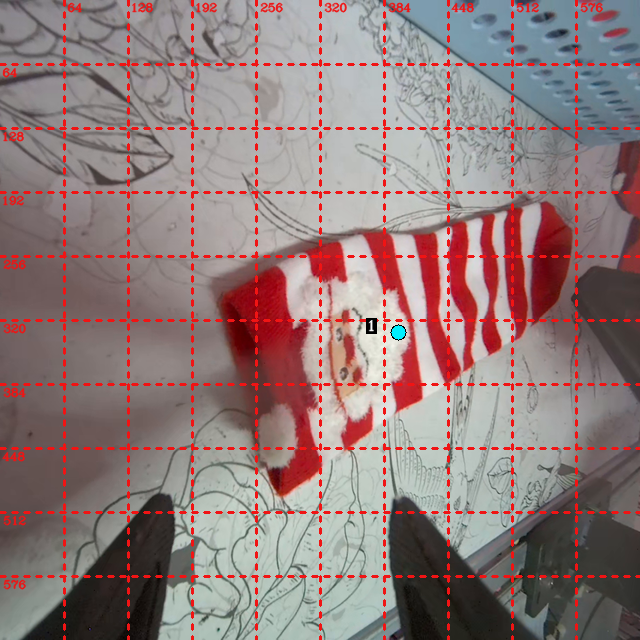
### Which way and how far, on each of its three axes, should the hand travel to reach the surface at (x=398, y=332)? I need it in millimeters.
54 mm to the right, 6 mm up, 83 mm forward

